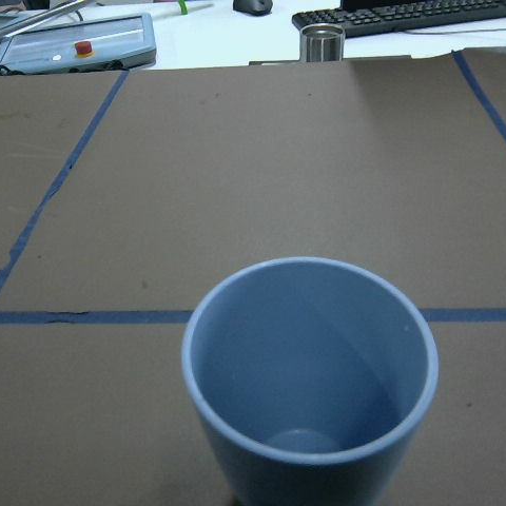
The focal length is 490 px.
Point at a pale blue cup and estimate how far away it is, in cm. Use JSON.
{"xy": [311, 363], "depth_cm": 21.1}
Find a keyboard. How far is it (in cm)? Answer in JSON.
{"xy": [397, 18], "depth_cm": 93.8}
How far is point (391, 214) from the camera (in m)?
0.366
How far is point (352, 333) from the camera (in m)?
0.191
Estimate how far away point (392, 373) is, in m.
0.179
